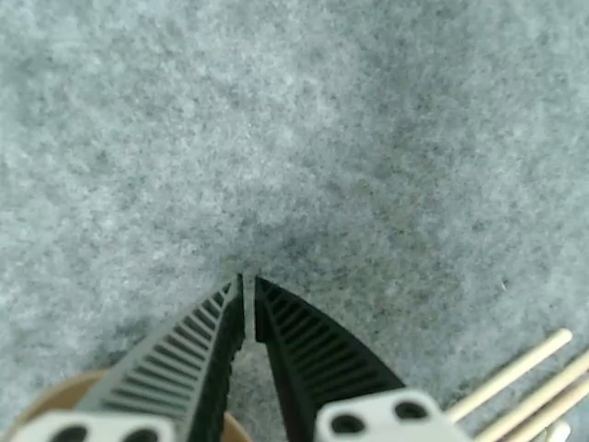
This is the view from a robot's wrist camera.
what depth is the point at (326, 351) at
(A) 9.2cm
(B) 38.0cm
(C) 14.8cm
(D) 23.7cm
A
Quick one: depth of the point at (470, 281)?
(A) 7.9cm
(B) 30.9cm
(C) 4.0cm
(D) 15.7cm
D
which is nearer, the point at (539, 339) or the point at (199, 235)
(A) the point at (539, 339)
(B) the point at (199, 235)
B
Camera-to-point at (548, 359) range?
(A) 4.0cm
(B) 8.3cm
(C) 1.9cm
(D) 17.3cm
D
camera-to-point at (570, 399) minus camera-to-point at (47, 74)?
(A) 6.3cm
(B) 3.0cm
A
